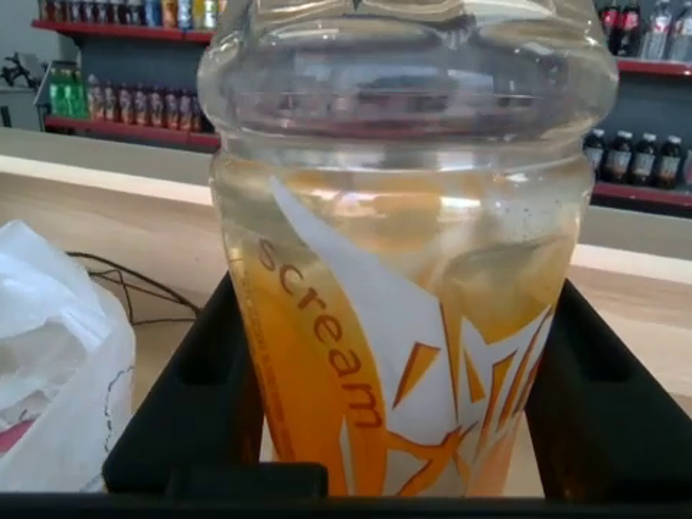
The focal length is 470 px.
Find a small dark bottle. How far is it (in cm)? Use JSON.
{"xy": [646, 149], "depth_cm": 167.2}
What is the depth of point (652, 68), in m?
1.59
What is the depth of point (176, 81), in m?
2.19
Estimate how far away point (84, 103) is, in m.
2.11
